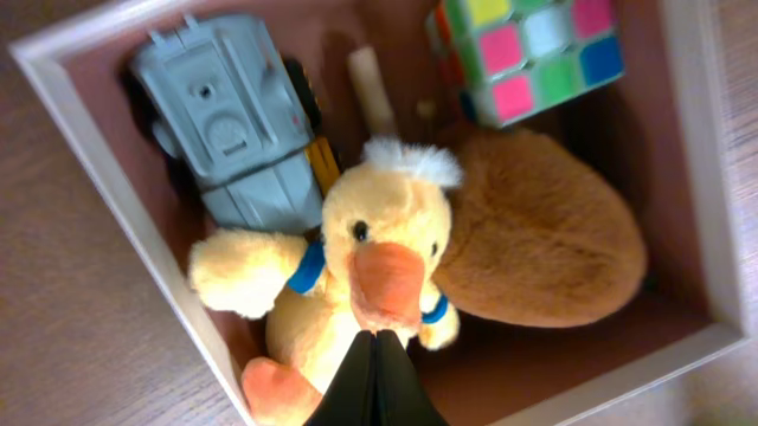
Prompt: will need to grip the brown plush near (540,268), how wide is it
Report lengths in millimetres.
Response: 67

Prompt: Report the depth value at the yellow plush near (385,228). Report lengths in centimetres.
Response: 13.4

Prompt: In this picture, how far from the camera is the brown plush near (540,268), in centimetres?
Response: 14.0

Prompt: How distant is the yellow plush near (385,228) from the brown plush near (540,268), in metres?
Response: 0.059

